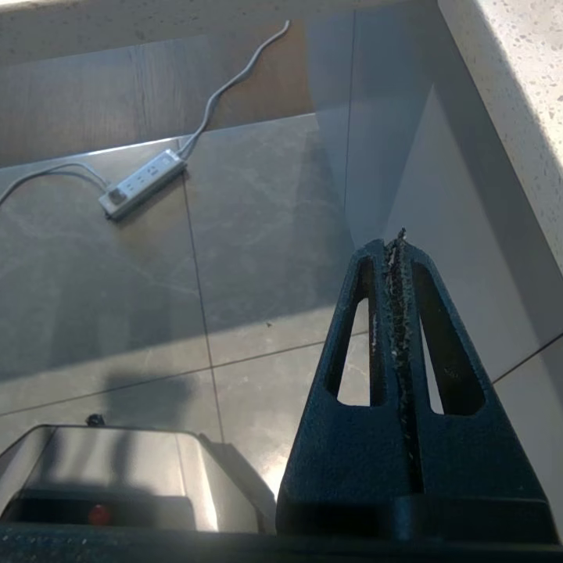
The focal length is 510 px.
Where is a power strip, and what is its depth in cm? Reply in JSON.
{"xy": [120, 200], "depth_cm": 109.3}
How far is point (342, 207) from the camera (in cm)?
114.1
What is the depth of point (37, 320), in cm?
101.1
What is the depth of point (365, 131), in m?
0.736
